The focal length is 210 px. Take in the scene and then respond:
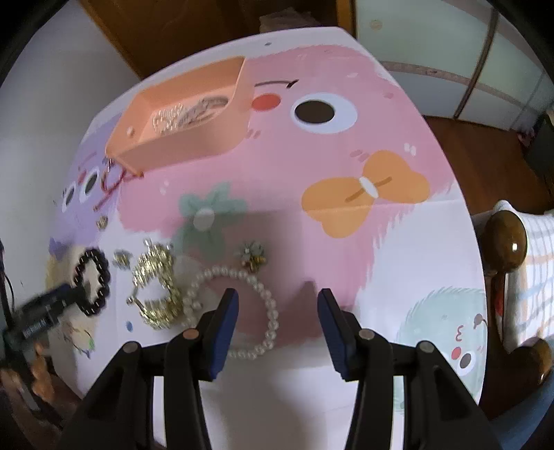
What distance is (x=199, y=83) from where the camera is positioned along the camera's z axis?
0.213 metres

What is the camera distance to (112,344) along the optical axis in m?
0.160

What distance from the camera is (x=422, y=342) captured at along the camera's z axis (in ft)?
0.212

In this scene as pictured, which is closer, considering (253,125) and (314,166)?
(314,166)

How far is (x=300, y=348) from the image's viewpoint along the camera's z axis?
0.435 feet

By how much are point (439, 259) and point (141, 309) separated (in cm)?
26.1

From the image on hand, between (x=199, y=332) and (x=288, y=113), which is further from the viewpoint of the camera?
(x=288, y=113)

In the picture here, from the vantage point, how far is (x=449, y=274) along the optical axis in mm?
123

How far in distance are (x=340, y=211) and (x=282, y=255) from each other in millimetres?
55

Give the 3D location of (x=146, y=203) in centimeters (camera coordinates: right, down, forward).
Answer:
(-14.1, -3.8, 19.5)

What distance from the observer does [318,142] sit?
175 millimetres

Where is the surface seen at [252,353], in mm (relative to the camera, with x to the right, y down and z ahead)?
(-18, 83, 137)

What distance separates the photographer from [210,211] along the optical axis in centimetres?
17.5

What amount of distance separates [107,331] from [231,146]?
246 millimetres

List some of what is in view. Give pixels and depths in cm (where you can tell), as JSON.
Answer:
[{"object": "carved wooden post", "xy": [505, 242]}, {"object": "sliding glass-panelled door", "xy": [450, 52]}, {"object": "pearl bracelet", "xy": [272, 315]}, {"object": "desk", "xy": [398, 277], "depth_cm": 13.3}]

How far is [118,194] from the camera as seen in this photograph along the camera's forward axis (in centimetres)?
21.3

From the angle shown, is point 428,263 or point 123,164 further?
point 123,164

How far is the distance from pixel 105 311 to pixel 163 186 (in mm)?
160
